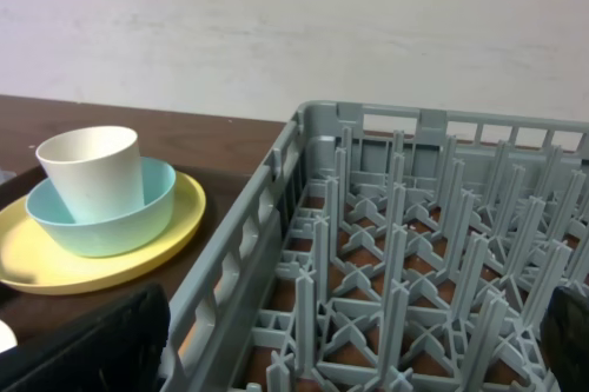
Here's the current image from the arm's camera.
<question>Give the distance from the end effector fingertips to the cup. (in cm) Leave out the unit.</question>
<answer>29.9</answer>
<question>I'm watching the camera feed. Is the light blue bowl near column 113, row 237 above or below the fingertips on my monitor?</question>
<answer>above</answer>
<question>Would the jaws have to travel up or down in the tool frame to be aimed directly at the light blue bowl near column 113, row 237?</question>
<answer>down</answer>
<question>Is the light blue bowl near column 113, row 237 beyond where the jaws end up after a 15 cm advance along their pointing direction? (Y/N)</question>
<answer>Y</answer>
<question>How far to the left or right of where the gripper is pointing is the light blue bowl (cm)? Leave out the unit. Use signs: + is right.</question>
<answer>-20.1</answer>
